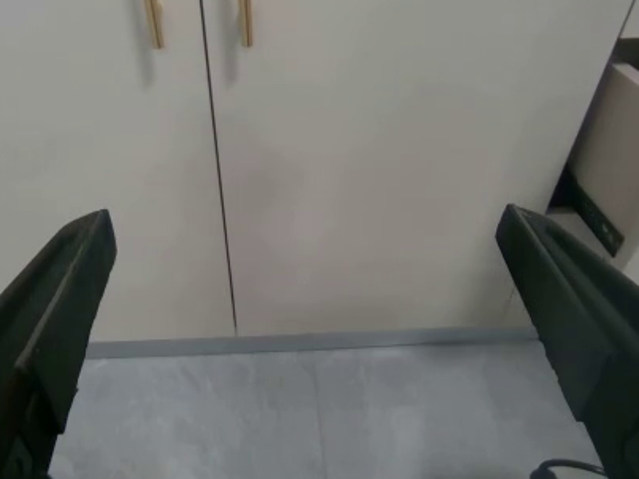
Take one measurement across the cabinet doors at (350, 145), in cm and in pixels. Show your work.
Real span ~ 38.7 cm
Endpoints: (218, 145), (571, 145)
Span in pixels = 571 - 218 = 353 px
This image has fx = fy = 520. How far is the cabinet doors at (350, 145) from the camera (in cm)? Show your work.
Depth = focal length * real span / span in pixels = 520 * 38.7 / 353 = 57.0 cm
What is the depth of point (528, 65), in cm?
49.8
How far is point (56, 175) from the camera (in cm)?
55.6
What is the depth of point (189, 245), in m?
0.63
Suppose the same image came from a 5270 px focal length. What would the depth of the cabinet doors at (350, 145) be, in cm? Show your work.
Depth = focal length * real span / span in pixels = 5270 * 38.7 / 353 = 577.8 cm
